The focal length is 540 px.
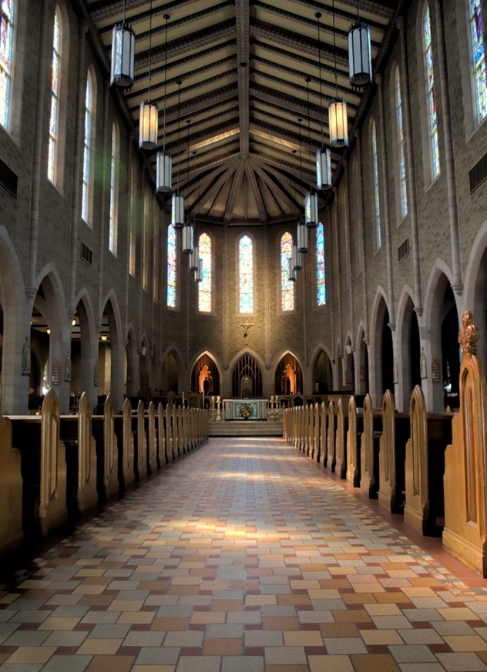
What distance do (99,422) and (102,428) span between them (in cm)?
9

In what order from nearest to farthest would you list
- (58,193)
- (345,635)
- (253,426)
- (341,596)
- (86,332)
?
(345,635), (341,596), (58,193), (86,332), (253,426)

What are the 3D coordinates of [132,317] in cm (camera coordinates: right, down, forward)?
(-398, -66, 1936)

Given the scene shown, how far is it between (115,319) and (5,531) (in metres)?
14.4

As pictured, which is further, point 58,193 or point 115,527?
point 58,193

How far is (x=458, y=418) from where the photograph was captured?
136 inches

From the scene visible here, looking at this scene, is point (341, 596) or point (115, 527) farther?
point (115, 527)

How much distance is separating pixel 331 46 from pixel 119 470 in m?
13.5

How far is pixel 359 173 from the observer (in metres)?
18.4

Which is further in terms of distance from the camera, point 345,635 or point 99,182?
point 99,182

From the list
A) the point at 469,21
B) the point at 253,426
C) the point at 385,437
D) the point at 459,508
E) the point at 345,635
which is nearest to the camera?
the point at 345,635

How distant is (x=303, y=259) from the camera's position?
1077 inches

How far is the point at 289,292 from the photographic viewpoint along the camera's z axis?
90.7 ft

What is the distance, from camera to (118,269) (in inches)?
674

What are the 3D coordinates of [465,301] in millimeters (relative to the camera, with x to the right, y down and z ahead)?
(4070, -635, 9914)

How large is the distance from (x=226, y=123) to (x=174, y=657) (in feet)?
70.8

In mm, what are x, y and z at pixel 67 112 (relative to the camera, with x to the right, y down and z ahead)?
(-4075, -5189, 12531)

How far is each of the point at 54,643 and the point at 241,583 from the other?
41.6 inches

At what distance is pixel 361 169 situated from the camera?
18.4m

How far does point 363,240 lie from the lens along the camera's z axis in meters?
18.2

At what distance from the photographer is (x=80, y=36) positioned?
13.1 m

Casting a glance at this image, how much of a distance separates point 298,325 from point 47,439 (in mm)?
23373

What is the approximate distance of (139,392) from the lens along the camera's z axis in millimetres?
20359
